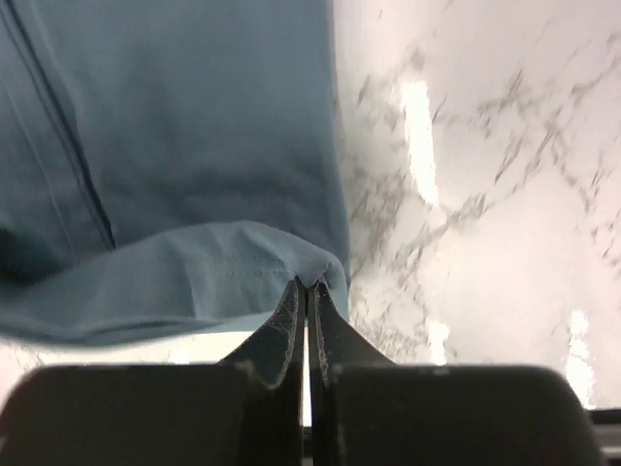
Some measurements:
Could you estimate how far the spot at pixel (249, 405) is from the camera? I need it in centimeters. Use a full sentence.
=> The spot at pixel (249, 405) lies at roughly 3.9 cm from the camera.
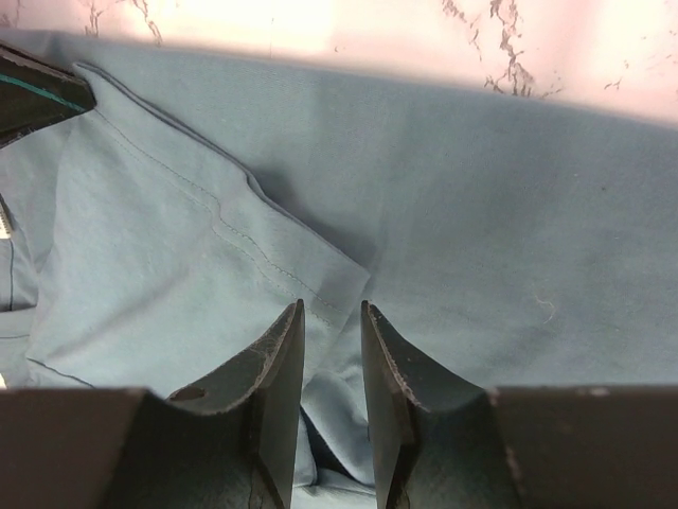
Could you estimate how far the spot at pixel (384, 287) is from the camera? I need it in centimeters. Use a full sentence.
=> The spot at pixel (384, 287) lies at roughly 17.2 cm from the camera.
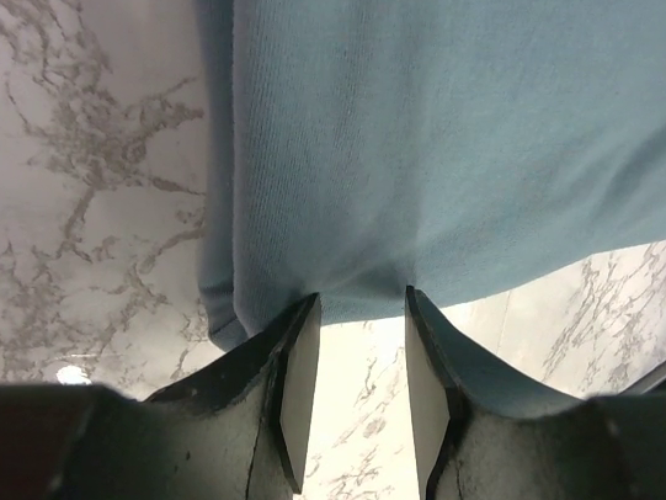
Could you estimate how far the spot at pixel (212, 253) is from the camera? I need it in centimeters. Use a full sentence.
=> The spot at pixel (212, 253) lies at roughly 13.5 cm from the camera.
